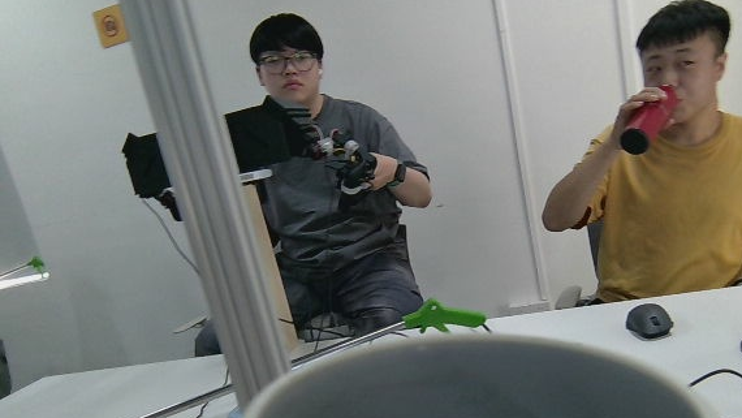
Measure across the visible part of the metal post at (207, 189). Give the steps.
Actual span ≈ 6.6 cm
Endpoints: (177, 198), (239, 180)
Span in the image = √((239 - 177)² + (198 - 180)²) = 65 px
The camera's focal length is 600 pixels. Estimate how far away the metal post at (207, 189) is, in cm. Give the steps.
Distance = focal length · actual span / span in the image = 600 · 6.6 / 65 = 60.9 cm
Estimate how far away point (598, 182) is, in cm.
143.6
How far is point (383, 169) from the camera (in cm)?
157.0
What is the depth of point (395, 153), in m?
1.753
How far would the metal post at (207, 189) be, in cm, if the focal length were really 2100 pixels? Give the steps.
Distance = focal length · actual span / span in the image = 2100 · 6.6 / 65 = 213.2 cm
